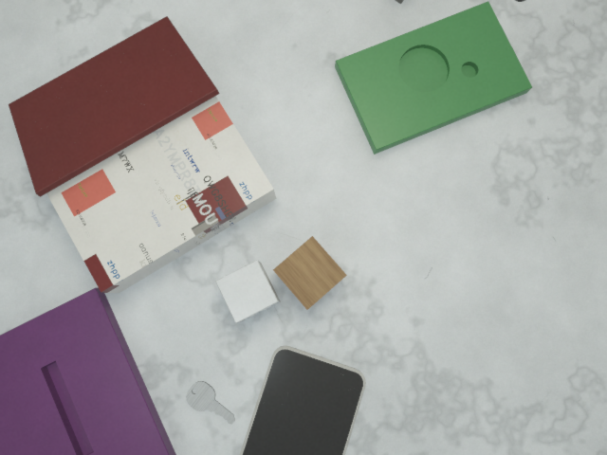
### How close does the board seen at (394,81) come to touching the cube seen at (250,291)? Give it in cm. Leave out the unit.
12.3

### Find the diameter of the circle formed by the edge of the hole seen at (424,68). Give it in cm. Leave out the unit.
4.0

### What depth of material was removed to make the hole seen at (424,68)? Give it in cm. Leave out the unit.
0.5

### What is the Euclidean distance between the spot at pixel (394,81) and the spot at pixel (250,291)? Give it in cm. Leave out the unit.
19.8

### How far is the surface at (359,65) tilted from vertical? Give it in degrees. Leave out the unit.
90

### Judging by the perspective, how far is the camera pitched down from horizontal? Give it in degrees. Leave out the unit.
81

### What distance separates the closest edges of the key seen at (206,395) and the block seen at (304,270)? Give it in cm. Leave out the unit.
9.0

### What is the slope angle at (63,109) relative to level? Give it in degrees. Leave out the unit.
23

